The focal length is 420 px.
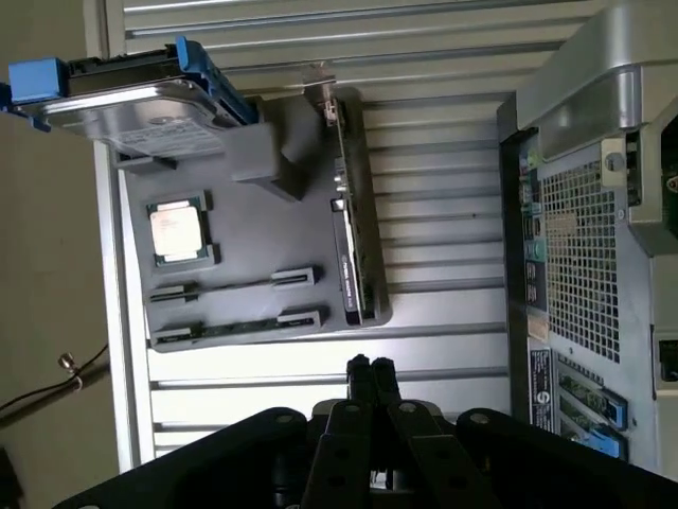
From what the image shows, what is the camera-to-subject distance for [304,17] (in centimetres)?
36.0

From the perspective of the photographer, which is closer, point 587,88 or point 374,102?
point 587,88

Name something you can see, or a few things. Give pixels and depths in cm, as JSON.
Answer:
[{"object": "chip", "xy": [175, 229], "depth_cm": 35.0}, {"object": "upright card", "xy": [351, 256], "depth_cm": 28.3}, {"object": "tray", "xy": [266, 233], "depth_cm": 35.7}, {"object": "ram", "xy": [237, 325], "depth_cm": 36.1}, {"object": "drive", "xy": [138, 101], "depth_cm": 22.3}]

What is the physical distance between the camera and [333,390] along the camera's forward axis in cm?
37.0

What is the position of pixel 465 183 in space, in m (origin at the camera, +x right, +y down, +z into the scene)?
(0.108, -0.064, 0.354)

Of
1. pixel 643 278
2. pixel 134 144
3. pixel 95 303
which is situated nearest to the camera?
pixel 643 278

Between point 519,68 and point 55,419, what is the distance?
4.960ft

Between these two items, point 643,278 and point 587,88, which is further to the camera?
point 587,88

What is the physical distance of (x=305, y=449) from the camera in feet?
0.333

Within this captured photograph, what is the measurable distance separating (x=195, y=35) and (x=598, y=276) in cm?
37.0

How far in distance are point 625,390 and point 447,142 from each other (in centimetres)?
22.5

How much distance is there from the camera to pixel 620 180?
0.206 metres

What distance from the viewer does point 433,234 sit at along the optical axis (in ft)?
1.178

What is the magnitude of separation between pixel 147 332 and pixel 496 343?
311 mm

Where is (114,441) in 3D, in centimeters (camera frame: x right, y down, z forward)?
(-67.7, 55.3, 125.1)

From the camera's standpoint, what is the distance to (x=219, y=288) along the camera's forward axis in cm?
35.7

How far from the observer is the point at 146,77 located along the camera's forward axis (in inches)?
8.38

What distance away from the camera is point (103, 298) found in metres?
1.220
